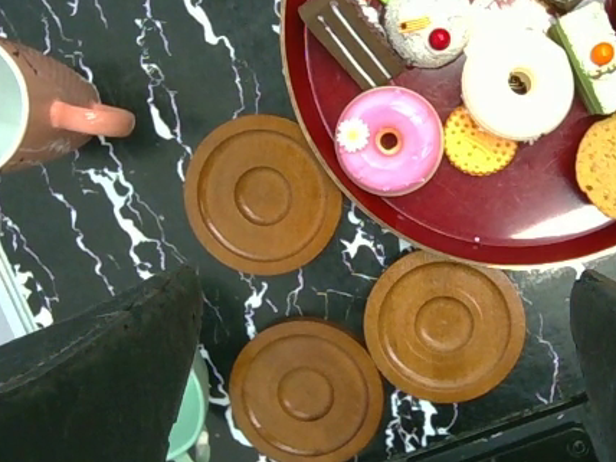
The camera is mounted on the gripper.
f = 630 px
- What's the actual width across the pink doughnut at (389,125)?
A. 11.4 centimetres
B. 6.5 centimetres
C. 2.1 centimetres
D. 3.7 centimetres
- B. 6.5 centimetres
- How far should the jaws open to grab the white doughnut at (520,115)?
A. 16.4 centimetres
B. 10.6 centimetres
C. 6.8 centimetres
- C. 6.8 centimetres
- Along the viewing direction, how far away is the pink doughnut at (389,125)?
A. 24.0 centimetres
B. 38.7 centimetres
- B. 38.7 centimetres
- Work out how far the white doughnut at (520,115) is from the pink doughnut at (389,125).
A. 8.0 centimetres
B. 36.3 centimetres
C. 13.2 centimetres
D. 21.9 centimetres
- A. 8.0 centimetres
